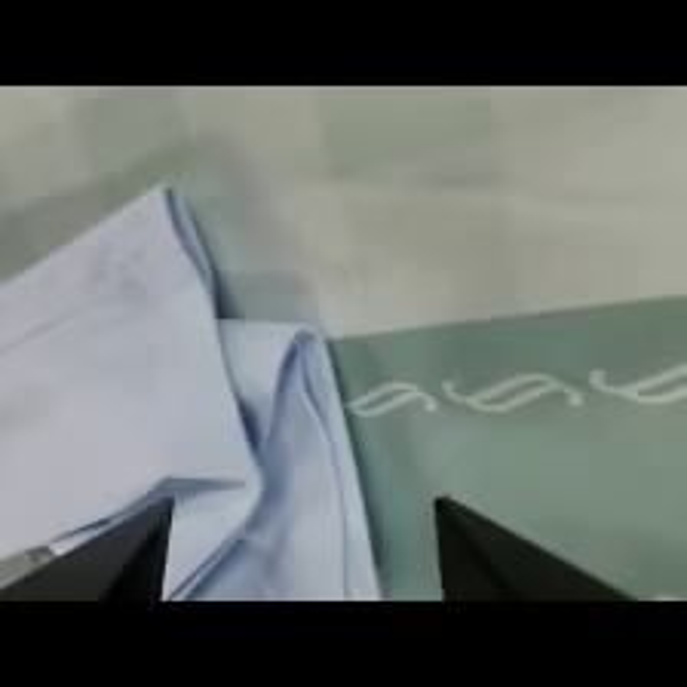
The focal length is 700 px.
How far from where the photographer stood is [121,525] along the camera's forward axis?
0.17m

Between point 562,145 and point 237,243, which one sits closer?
point 562,145

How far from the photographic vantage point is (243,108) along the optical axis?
177 millimetres

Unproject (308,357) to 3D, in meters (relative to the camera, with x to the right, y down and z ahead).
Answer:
(0.003, -0.007, 0.196)

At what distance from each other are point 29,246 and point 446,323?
0.15 m

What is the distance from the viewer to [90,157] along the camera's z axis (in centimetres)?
21.3

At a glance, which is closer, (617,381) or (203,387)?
(617,381)

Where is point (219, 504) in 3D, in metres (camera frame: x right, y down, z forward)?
(-0.025, 0.039, 0.224)

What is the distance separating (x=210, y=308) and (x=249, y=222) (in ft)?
0.10

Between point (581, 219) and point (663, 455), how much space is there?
0.06 m

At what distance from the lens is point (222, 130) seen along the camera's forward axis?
0.600 ft

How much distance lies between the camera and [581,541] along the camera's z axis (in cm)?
17.5

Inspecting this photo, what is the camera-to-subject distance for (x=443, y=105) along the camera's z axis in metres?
0.15

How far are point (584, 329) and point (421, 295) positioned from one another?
3.8 cm

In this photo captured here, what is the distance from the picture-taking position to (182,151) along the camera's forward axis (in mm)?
192

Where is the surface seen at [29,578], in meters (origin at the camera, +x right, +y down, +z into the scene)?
(-0.053, 0.039, 0.140)

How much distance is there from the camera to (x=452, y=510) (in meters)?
0.18

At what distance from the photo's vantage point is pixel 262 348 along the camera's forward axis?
200mm

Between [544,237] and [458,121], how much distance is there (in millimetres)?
31

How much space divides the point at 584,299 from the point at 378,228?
0.164 feet
